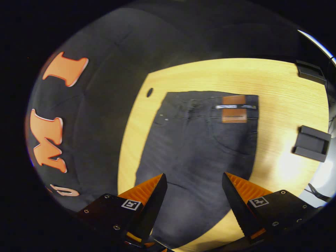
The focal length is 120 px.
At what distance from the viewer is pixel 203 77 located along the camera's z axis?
11.22 inches

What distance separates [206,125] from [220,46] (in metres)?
0.600

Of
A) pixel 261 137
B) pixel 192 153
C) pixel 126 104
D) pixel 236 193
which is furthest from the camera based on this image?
pixel 126 104

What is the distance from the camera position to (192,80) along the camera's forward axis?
31.5cm

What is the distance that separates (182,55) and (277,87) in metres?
0.598

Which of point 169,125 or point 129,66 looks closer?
point 169,125

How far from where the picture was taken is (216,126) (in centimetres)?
20.0

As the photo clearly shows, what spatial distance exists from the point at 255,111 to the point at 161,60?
2.033 feet

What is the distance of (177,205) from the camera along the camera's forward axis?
0.751 feet

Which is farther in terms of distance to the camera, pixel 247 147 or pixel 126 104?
pixel 126 104

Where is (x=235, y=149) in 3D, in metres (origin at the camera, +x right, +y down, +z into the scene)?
(0.118, 0.047, 0.169)

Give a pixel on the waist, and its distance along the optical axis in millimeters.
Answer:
[210,101], 222 millimeters

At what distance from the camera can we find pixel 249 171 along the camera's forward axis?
143 millimetres

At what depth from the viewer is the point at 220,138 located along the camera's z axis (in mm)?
191

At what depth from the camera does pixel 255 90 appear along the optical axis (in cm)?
16.8

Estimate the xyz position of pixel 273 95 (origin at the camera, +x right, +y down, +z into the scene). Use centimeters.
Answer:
(19.8, -7.2, 13.6)

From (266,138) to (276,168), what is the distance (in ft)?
0.217

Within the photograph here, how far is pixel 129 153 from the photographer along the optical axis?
0.510 metres
